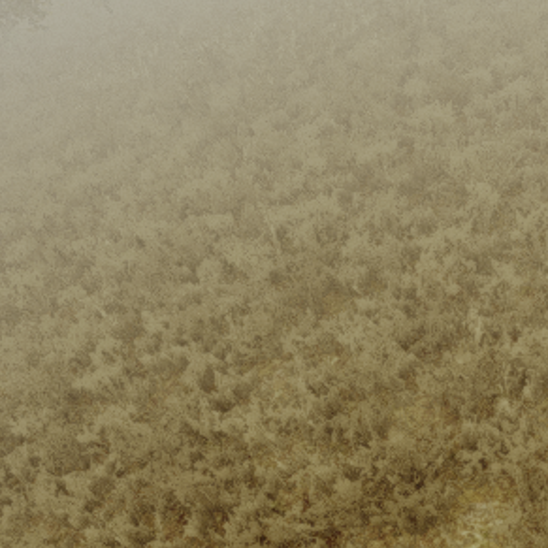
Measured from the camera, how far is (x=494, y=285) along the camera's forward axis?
19.1 feet

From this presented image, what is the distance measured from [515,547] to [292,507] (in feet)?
5.77

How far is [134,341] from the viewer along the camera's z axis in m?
7.37

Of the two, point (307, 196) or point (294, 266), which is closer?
point (294, 266)

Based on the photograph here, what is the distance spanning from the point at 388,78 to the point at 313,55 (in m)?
1.89

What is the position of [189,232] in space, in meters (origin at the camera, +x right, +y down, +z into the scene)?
(-1.20, -0.58, 9.04)

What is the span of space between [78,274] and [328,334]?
184 inches

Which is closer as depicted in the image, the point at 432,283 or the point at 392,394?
the point at 392,394

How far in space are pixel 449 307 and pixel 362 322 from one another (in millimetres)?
912

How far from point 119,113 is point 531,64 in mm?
8511

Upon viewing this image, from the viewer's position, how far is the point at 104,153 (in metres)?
13.0

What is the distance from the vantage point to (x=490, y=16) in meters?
11.5

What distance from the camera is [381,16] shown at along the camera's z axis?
12854 mm

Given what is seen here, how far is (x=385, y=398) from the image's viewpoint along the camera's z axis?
5726 mm

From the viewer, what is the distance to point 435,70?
9878mm

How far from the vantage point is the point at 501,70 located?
933cm

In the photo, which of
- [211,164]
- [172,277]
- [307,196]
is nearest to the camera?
[172,277]

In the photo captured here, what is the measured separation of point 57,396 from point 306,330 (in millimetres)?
2905

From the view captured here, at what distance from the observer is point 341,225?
7632 mm

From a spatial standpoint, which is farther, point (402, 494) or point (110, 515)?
point (110, 515)

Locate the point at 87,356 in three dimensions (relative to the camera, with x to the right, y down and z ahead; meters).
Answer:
(-2.26, 1.04, 7.63)

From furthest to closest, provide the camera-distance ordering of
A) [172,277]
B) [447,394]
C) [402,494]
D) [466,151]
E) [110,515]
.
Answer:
[172,277] > [466,151] > [110,515] > [447,394] > [402,494]

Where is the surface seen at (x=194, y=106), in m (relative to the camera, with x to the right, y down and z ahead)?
(-1.49, -3.27, 12.31)
